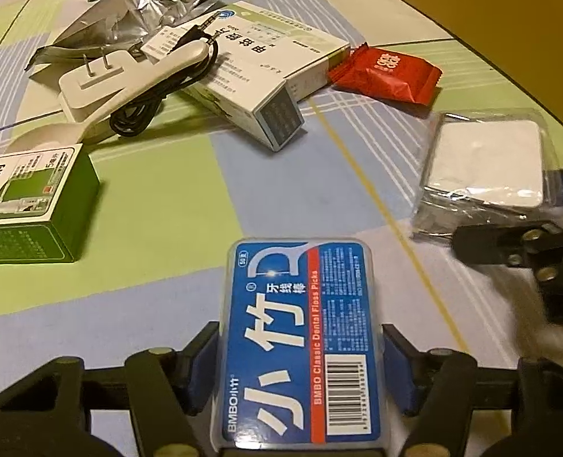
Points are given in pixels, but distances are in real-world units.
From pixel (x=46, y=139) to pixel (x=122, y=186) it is 7.9 cm.
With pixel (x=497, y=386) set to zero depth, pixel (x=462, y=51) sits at 24.3 cm.
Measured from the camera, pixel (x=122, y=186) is 23.0 cm away.
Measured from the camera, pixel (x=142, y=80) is 22.9 cm away.
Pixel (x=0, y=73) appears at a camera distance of 33.3 cm.
